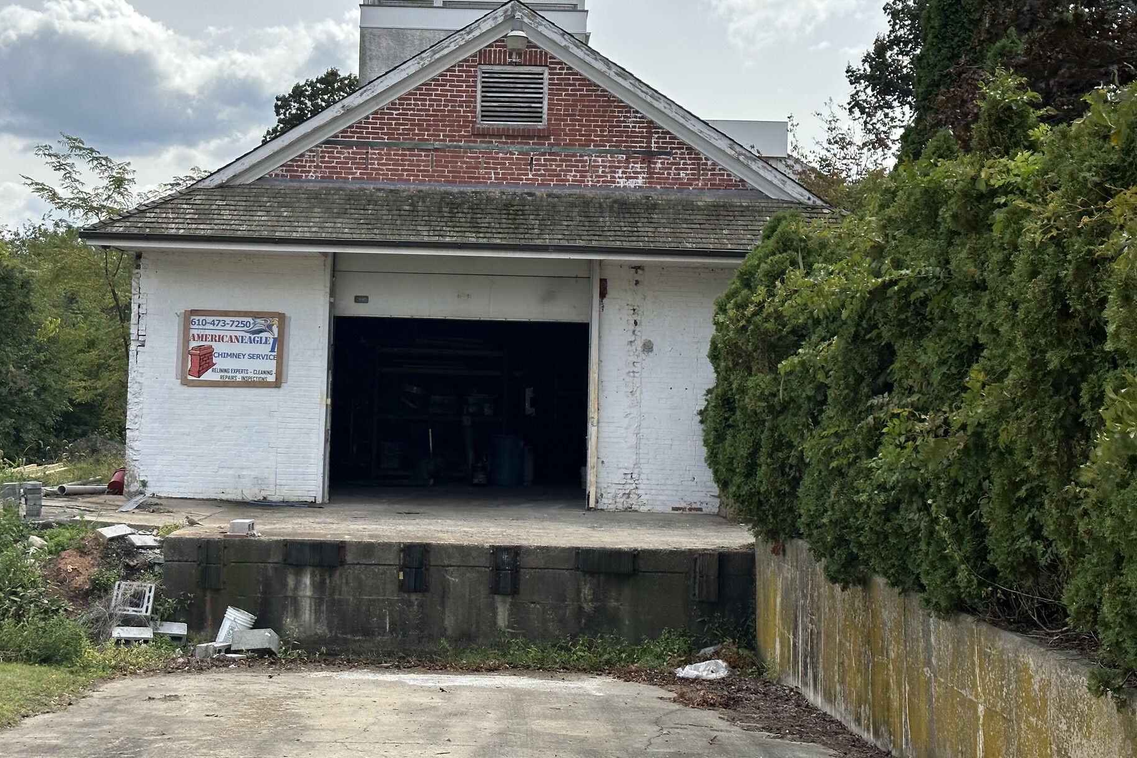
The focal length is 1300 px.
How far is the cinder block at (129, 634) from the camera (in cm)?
1113.3
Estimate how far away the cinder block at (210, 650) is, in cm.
1129.7
